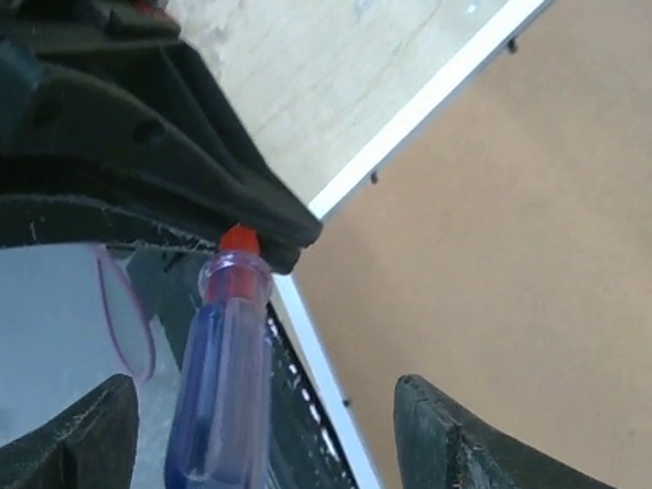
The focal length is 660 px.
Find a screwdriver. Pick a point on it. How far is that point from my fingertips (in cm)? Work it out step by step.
Where the fingertips would meet: at (266, 384), depth ≈ 15.0 cm
Screwdriver: at (219, 442), depth ≈ 12.8 cm
Forward = object depth - fingertip depth = 12.8 - 15.0 = -2.2 cm
Right of the fingertips ≈ -0.9 cm
Down from the fingertips ≈ 0.9 cm
Distance = sqrt(forward^2 + right^2 + down^2) = sqrt((-2.2)^2 + (-0.9)^2 + 0.9^2) = 2.5 cm
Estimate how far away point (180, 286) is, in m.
0.552
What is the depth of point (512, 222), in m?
0.332
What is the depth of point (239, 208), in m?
0.205
